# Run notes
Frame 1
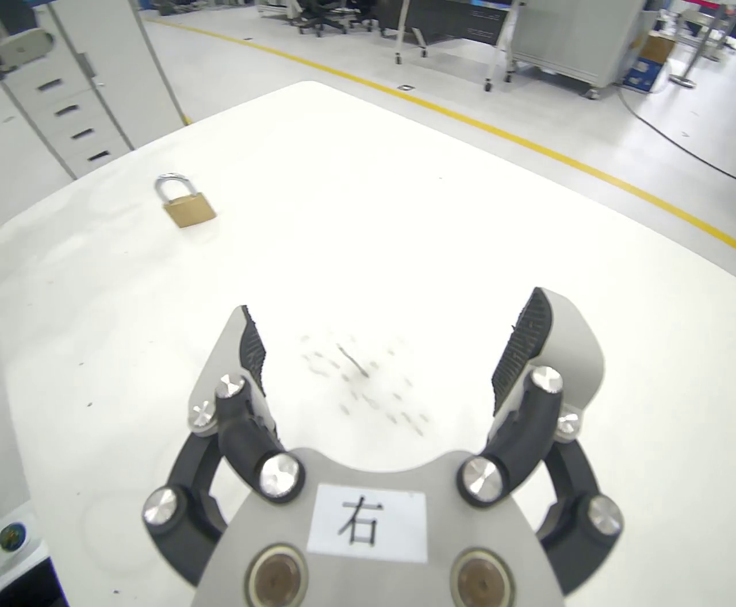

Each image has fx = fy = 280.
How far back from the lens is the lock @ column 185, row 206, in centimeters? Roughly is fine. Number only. 30
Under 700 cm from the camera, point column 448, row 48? Yes.
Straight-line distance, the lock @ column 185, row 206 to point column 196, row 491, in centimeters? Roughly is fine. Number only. 32
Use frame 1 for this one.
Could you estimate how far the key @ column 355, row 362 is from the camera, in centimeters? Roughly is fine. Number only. 22
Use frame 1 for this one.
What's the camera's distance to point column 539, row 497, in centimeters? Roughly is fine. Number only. 16
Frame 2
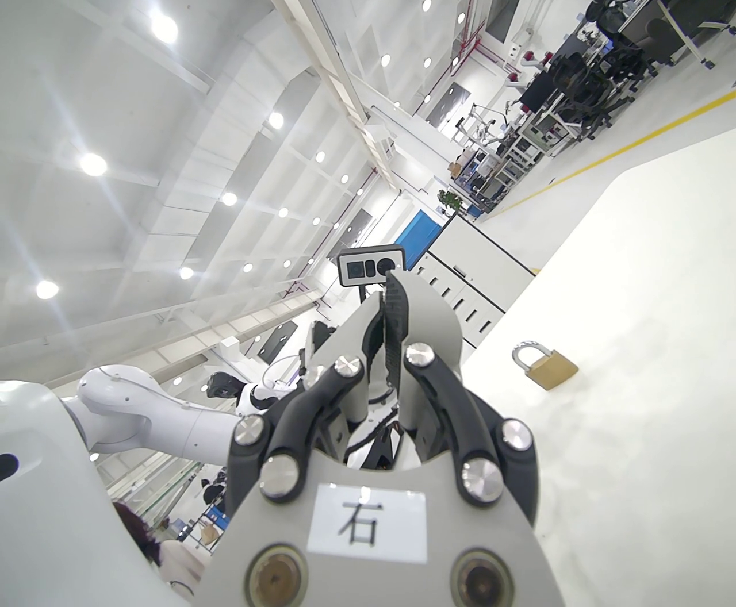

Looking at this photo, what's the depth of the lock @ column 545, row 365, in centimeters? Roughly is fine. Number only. 29
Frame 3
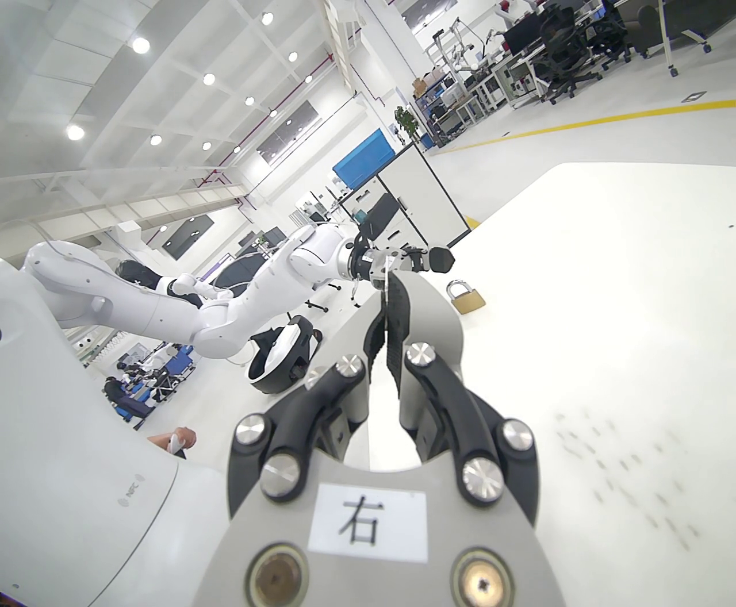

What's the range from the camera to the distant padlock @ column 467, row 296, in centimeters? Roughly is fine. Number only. 43
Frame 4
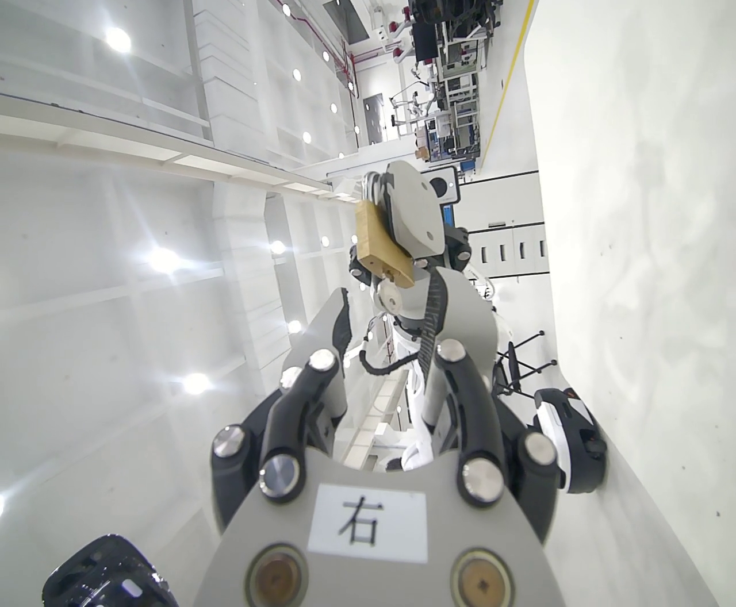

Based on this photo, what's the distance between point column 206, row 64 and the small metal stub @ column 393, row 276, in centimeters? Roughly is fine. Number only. 519
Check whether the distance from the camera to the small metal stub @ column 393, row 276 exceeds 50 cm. No.
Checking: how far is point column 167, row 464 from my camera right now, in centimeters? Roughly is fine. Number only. 307
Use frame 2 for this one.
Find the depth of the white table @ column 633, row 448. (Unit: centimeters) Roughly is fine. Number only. 18
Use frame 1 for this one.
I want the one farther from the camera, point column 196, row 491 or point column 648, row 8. point column 648, row 8
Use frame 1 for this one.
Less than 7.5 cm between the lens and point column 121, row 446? No.
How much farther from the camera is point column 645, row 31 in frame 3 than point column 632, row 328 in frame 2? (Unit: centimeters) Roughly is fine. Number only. 213
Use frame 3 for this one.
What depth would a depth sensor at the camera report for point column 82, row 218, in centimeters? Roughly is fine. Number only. 355
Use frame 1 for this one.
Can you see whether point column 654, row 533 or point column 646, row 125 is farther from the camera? point column 646, row 125
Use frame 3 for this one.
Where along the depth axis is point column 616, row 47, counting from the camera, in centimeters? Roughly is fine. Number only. 298
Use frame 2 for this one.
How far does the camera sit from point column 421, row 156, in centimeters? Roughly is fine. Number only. 472
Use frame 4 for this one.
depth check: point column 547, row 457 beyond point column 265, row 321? No.
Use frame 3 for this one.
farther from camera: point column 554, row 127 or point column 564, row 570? point column 554, row 127
